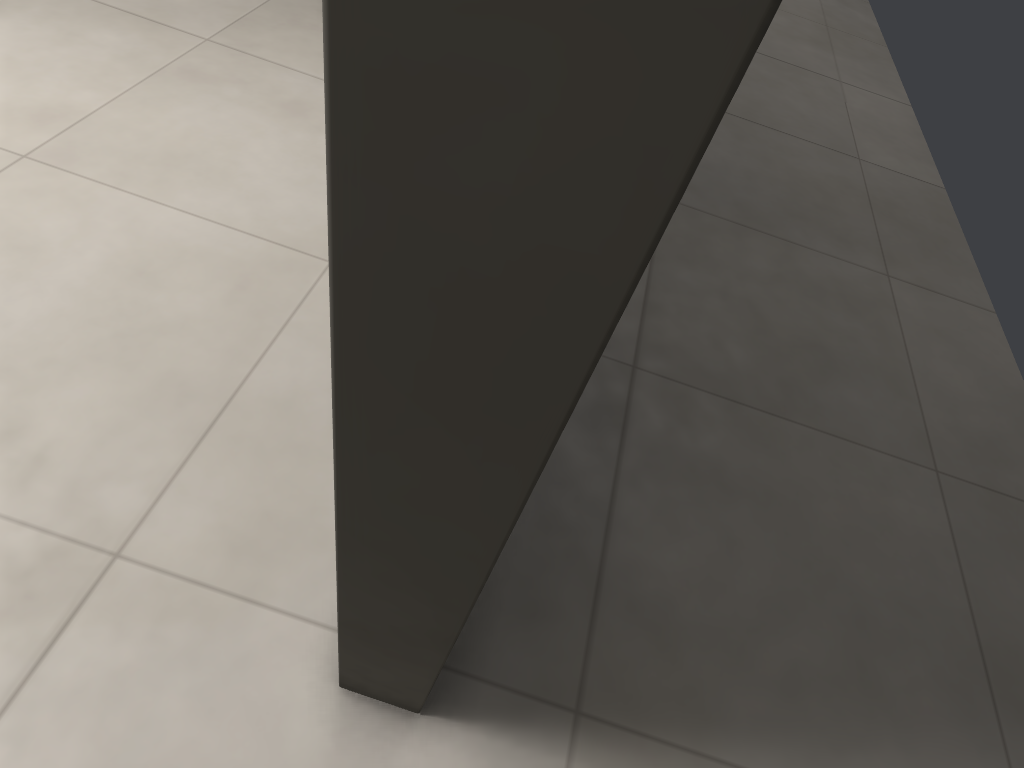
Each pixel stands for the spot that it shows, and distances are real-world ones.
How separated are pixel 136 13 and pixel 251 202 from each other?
1.805ft

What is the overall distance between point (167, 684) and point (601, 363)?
0.559m

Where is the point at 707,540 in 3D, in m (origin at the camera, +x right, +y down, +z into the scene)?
(0.211, 0.169, 0.656)

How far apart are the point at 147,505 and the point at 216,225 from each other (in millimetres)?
397

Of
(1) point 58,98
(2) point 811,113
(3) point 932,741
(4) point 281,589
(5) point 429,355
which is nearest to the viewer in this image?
(5) point 429,355

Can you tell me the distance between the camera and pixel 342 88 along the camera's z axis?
111 millimetres

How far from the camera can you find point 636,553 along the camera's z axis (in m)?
0.628

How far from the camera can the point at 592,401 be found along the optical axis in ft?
2.432

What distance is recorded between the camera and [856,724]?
56.9 cm

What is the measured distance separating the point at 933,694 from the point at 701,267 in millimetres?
620

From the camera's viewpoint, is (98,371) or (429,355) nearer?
(429,355)

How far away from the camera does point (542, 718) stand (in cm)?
51.4

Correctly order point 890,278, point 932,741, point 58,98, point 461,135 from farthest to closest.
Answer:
point 890,278 → point 58,98 → point 932,741 → point 461,135

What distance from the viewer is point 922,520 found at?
2.423ft

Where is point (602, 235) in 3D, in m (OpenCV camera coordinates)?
(0.018, -0.030, 0.121)

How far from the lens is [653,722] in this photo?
53.1 cm

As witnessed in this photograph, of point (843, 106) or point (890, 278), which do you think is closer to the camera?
point (890, 278)

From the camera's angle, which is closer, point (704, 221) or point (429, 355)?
point (429, 355)

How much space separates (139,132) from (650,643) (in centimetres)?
94.3

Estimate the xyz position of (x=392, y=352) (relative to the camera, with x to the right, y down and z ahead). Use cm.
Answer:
(-3.2, -0.8, 16.4)

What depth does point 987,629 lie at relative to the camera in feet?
2.177

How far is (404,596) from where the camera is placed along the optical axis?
30.0cm

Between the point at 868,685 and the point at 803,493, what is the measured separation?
0.210 metres
